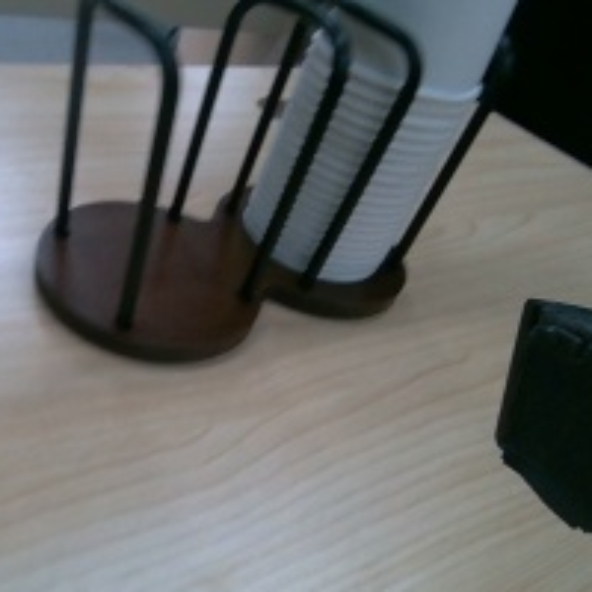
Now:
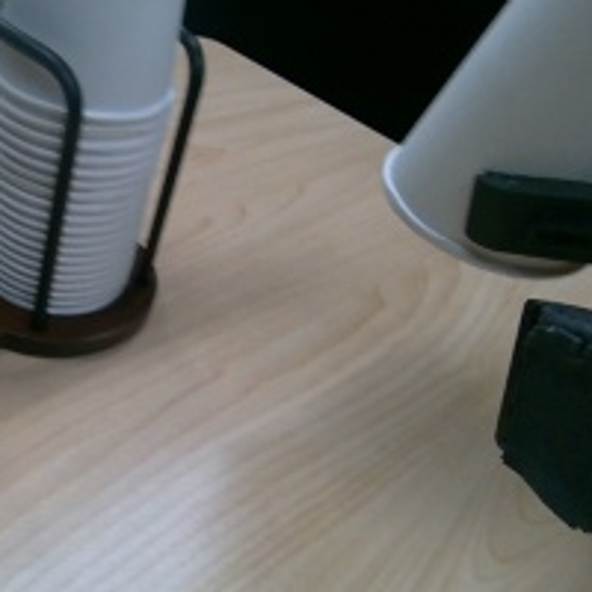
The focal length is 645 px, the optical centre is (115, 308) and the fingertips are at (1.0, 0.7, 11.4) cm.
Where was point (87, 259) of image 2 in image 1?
[370, 228]
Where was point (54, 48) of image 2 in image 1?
[400, 28]
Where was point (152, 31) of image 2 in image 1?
[489, 22]
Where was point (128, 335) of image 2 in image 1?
[378, 311]
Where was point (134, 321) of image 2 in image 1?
[386, 299]
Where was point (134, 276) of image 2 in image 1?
[388, 260]
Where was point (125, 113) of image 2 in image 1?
[446, 95]
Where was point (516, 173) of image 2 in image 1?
out of view
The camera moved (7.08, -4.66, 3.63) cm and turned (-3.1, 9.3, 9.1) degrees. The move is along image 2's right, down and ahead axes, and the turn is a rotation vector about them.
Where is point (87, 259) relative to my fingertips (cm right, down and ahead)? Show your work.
Match in image 1: (370, 228)
Lens distortion: small
Without the rotation = (370, 228) rotated by (3.1, -9.3, -9.1) degrees = (240, 167)
Shift in x = 240 - 87 = 153 px
Pixels from centre = 240 - 115 = 125 px
Depth = (focal length * move right - pixels from centre * move ahead) / shift = (645 * 7.08 - 125 * 3.63) / 153 = (4566.6 - 453.75) / 153 = 4112.85 / 153 = 26.9 cm
Right of the camera = (x - centre x) * depth / focal length = (87 - 115) * 26.9 / 645 = -1.2 cm
Down from the camera = (y - centre y) * depth / focal length = (259 - 308) * 26.9 / 645 = -2.0 cm
From the fingertips = (right, down, depth) - fingertips = (-1.2, -2.0, 26.9) - (1.0, 0.7, 11.4) = (-2.2, -2.7, 15.5) cm
Between the fingers? no
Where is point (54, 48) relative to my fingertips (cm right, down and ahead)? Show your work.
Match in image 1: (400, 28)
Lens distortion: small
Without the rotation = (400, 28) rotated by (3.1, -9.3, -9.1) degrees = (240, -32)
Shift in x = 240 - 54 = 186 px
Pixels from centre = 240 - 115 = 125 px
Depth = (focal length * move right - pixels from centre * move ahead) / shift = (645 * 7.08 - 125 * 3.63) / 186 = (4566.6 - 453.75) / 186 = 4112.85 / 186 = 22.1 cm
Right of the camera = (x - centre x) * depth / focal length = (54 - 115) * 22.1 / 645 = -2.1 cm
Down from the camera = (y - centre y) * depth / focal length = (48 - 308) * 22.1 / 645 = -8.9 cm
From the fingertips = (right, down, depth) - fingertips = (-2.1, -8.9, 22.1) - (1.0, 0.7, 11.4) = (-3.1, -9.6, 10.7) cm
Between the fingers? no
